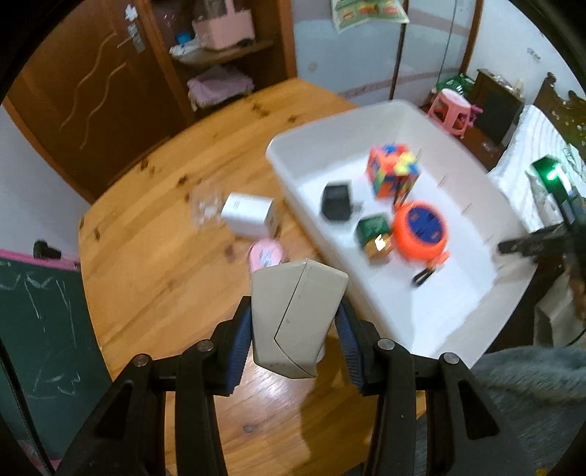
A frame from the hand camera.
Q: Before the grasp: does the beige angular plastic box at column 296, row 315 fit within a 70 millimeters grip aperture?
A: yes
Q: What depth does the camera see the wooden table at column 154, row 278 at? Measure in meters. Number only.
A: 0.280
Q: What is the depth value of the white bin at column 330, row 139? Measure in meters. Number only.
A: 0.284
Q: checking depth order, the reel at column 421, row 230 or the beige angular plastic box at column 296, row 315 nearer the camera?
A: beige angular plastic box
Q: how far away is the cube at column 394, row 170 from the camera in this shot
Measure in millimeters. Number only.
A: 252
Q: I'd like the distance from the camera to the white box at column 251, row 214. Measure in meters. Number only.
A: 0.245
